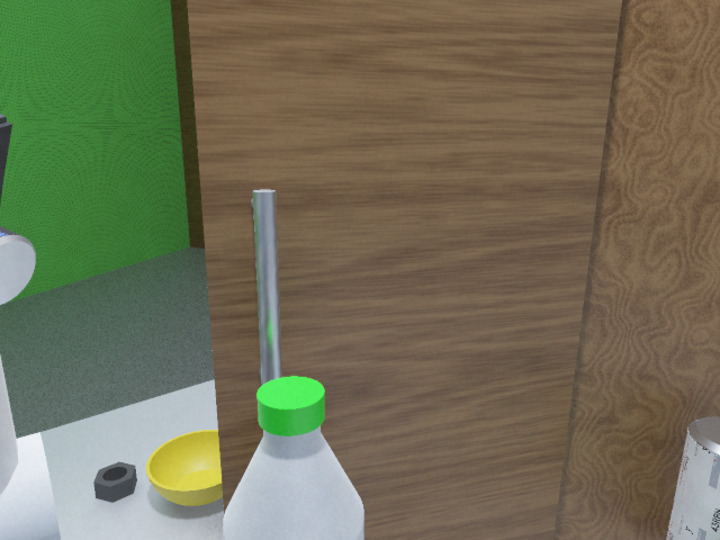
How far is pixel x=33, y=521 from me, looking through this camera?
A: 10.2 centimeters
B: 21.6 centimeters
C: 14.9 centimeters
B
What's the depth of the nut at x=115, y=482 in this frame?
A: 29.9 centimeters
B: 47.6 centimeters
B
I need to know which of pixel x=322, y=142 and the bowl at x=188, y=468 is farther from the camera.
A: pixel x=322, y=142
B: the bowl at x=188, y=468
B
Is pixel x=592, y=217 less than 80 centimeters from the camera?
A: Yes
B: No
A
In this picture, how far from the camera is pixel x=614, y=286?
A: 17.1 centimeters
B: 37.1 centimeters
B
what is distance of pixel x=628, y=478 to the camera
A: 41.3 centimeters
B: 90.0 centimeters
A
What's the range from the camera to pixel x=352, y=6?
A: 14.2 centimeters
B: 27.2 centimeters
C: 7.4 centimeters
B
